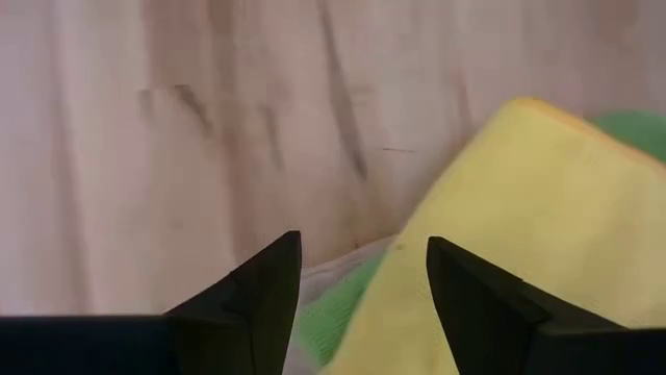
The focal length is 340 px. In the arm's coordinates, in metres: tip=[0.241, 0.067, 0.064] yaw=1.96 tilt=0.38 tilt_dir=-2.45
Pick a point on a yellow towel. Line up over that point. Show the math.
Yellow towel: pixel (511, 208)
Where the gripper would land: (371, 223)
Offset right in the picture ≈ 0.057 m
Offset up in the picture ≈ 0.011 m
Picture right, in the arm's axes = (cos(yaw), sin(yaw)) = (cos(1.96), sin(1.96)) = (-0.379, 0.925)
Picture up, in the arm's axes = (-sin(yaw), cos(yaw)) = (-0.925, -0.379)
Move = offset right · picture right + offset up · picture up = 0.057 · (-0.379, 0.925) + 0.011 · (-0.925, -0.379) = (-0.032, 0.049) m
Goal = tip + move = (0.241, 0.067) + (-0.032, 0.049) = (0.209, 0.116) m
Distance to move = √((-0.032)² + 0.049²) = 0.059 m
Lined up before the move (within 0.02 m)? 0.059 ≥ 0.02, so no
